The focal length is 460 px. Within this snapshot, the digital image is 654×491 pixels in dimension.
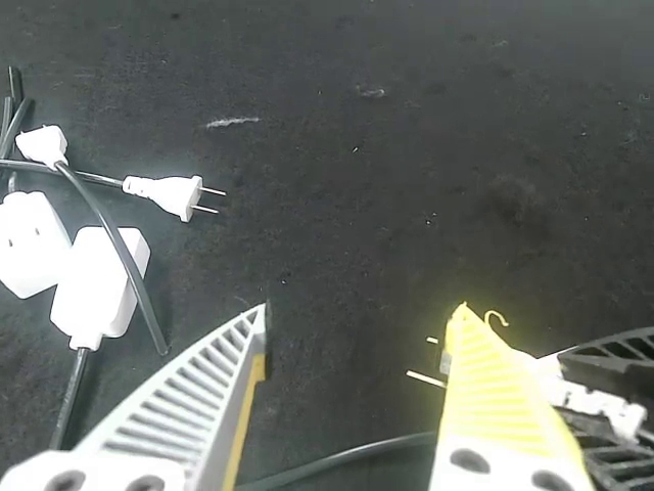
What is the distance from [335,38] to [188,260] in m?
0.21

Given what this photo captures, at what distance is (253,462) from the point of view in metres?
0.18

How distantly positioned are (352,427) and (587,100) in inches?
10.34

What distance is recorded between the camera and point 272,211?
0.818 ft

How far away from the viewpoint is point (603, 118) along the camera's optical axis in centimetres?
29.8

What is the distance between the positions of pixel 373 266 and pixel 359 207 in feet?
0.12

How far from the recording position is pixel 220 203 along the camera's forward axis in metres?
0.25

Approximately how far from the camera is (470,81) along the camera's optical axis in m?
0.32

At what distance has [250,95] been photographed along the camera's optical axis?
304 mm

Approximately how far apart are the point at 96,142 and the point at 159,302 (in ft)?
0.39

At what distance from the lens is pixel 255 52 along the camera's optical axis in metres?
0.33

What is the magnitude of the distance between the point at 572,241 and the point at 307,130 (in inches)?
6.32

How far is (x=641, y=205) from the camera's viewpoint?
0.845ft

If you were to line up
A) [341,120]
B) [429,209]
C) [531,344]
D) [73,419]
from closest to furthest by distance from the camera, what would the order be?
[73,419], [531,344], [429,209], [341,120]

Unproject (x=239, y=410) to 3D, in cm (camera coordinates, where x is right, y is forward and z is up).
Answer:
(-1.5, 9.5, -3.5)

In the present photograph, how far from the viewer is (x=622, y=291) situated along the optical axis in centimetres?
22.7

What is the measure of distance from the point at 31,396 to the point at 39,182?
117 mm

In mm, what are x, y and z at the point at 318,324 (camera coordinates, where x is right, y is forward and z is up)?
(2, 213, -39)

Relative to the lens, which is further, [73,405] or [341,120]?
[341,120]

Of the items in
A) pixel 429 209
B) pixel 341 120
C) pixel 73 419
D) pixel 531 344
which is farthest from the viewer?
pixel 341 120

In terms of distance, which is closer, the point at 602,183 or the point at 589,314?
the point at 589,314

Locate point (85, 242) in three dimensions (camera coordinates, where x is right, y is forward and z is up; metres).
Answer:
(-0.102, 0.208, -0.002)

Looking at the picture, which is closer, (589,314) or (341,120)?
(589,314)
